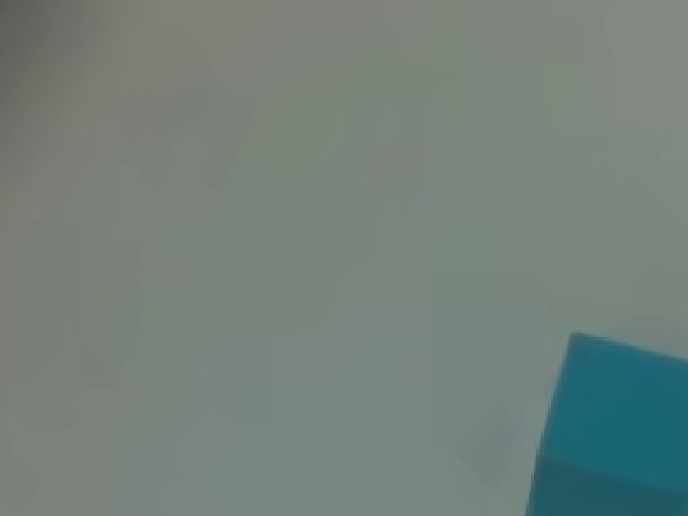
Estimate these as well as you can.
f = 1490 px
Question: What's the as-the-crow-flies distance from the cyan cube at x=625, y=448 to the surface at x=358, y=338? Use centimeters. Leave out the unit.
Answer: 9.9

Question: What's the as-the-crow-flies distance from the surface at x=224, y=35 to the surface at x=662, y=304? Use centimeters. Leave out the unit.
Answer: 18.4

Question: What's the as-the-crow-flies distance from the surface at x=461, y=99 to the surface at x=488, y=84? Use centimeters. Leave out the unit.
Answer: 1.2

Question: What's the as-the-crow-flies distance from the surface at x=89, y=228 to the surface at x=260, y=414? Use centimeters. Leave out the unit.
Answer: 8.9

